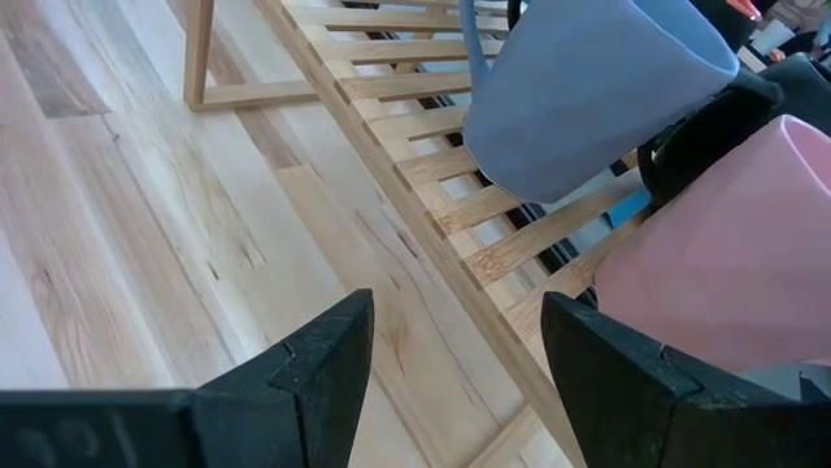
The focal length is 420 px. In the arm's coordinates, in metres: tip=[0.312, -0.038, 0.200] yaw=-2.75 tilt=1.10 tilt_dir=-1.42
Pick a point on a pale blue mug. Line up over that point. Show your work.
Pale blue mug: at (584, 92)
Going straight down, the gripper lands: below the image
Offset right in the image ≈ 0.049 m
Offset up in the image ≈ 0.101 m
Image right, in the arm's axes = (cos(yaw), sin(yaw)) = (cos(-2.75), sin(-2.75)) = (-0.924, -0.382)
Image up, in the arm's axes = (-sin(yaw), cos(yaw)) = (0.382, -0.924)
Move = offset right × image right + offset up × image up = 0.049 × (-0.924, -0.382) + 0.101 × (0.382, -0.924) = (-0.007, -0.112) m
Target = tip + move = (0.312, -0.038) + (-0.007, -0.112) = (0.305, -0.150) m
Length of the move = √((-0.007)² + (-0.112)²) = 0.112 m
Lined up before moving (within 0.02 m)? 0.112 ≥ 0.02, so no
